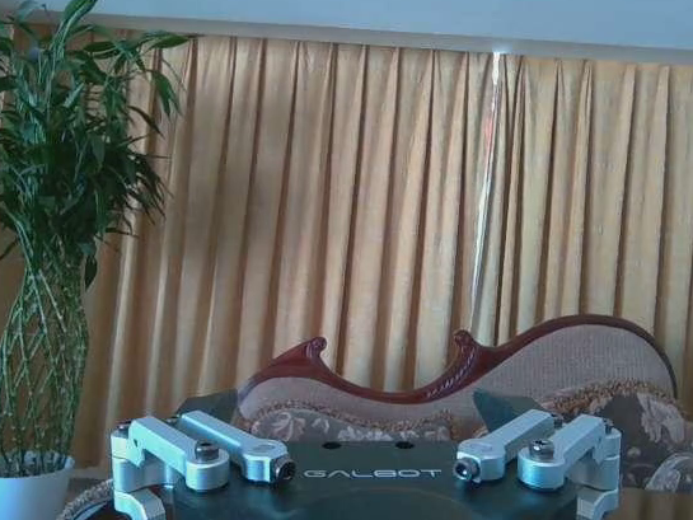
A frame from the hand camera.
Please compute the straight-line distance between the point at x=214, y=137 and the point at x=596, y=45. Measure in meters. Tell me briefly.
Approximately 1.90 meters.
Estimate the distance between the camera and the point at x=511, y=357. Measure in meters. Tell me briefly.
Close to 1.93 meters.
Tell me the distance from the camera to the point at x=458, y=15. Measure in meters. Tell me briefly.
2.15 meters from the camera.
how far away is the point at x=398, y=225 from the camera in this shot
Measure in meters. Answer in a sentence.
The point at x=398, y=225 sits about 2.52 meters away.
Measure the point at x=458, y=15 to the point at x=148, y=282, straight line. Measure in meters. Answer in a sentence.
The distance is about 1.91 meters.
